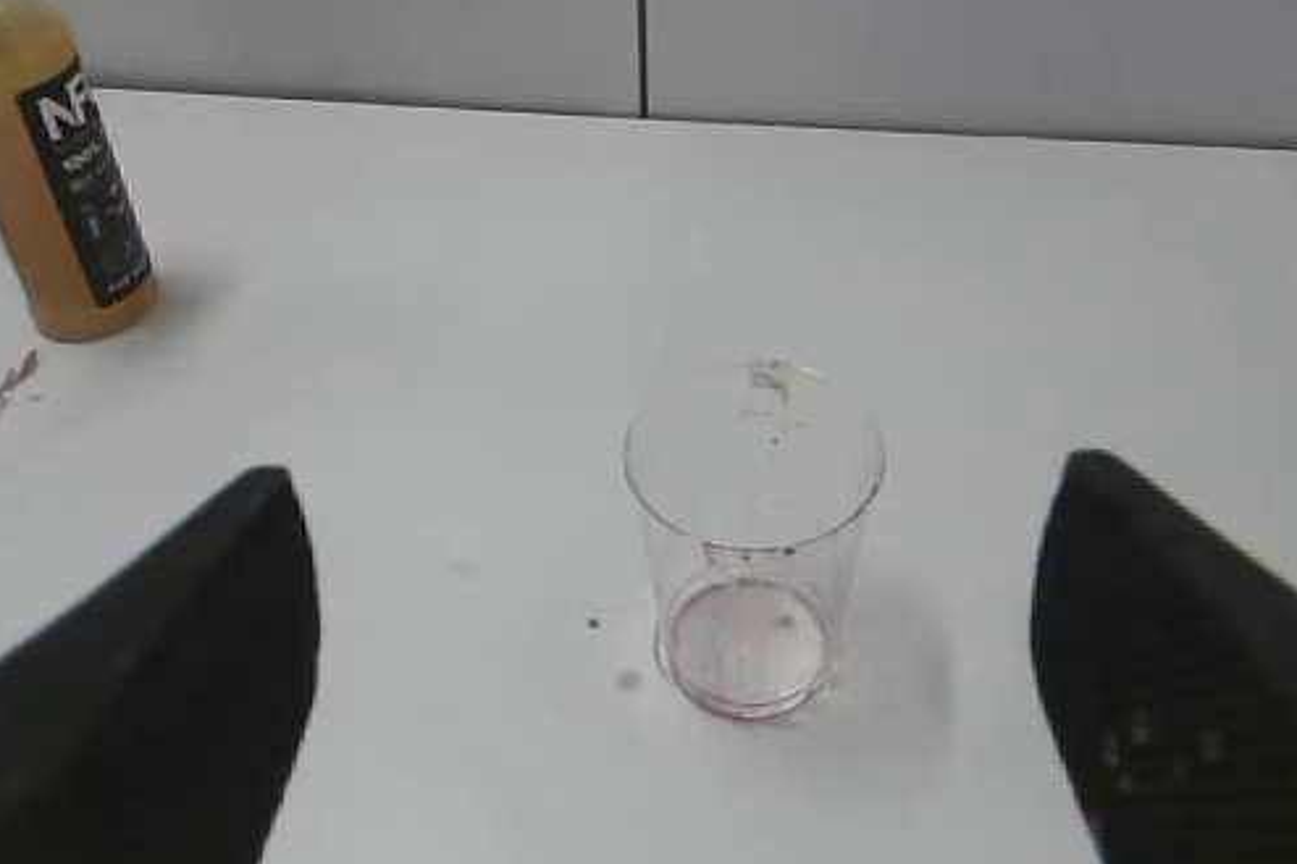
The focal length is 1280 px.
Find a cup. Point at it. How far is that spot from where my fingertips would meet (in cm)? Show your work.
Where the fingertips would meet: at (683, 569), depth ≈ 12.1 cm
Cup: at (752, 458), depth ≈ 40.3 cm
Ahead = object depth − fingertip depth = 40.3 − 12.1 = 28.2 cm
Right of the fingertips ≈ 1.9 cm
Down from the fingertips ≈ 2.4 cm
Straight-line distance = √(ahead² + right² + down²) = √(28.2² + 1.9² + 2.4²) = 28.4 cm
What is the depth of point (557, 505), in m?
0.451
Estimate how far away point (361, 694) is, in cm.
39.7
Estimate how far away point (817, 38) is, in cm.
61.2
